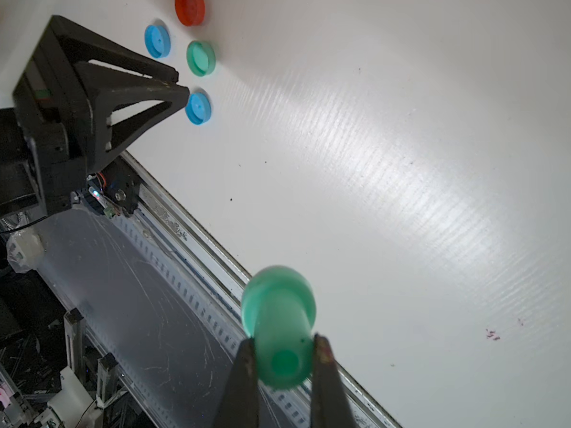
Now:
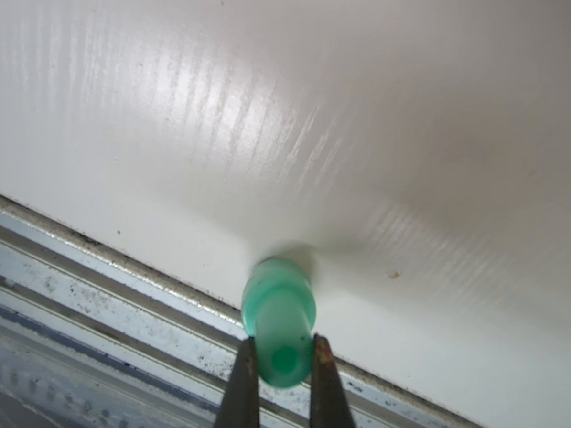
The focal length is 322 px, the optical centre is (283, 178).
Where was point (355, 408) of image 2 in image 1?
[371, 418]
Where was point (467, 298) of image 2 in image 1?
[427, 392]
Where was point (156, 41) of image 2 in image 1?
[311, 250]
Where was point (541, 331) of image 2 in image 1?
[464, 423]
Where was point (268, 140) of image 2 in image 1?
[346, 295]
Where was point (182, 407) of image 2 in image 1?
hidden
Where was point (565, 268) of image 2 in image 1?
[473, 399]
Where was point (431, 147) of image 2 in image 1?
[412, 326]
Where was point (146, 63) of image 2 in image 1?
[306, 254]
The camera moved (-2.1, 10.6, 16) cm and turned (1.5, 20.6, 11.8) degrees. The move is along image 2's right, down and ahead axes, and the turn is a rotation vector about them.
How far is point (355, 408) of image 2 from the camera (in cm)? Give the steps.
Match in image 1: (371, 418)
Lens distortion: small, but non-square pixels can throw off triangulation
Depth by eye ≈ 15.3 cm
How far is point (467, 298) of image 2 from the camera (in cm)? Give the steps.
Match in image 1: (427, 392)
Lens distortion: small, but non-square pixels can throw off triangulation
Depth by eye ≈ 12.1 cm
